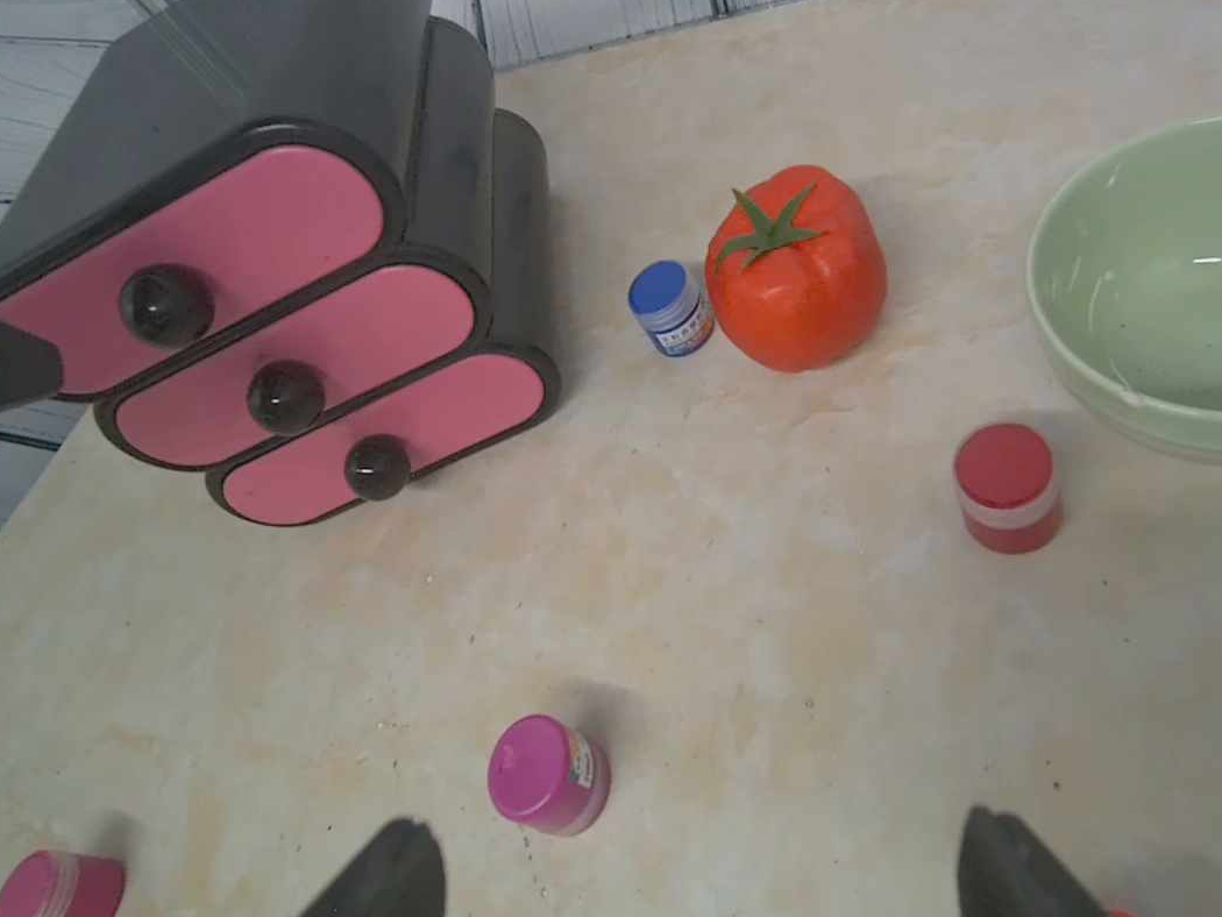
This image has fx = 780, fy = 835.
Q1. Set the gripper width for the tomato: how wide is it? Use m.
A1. 0.070 m

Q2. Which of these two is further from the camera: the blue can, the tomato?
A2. The blue can

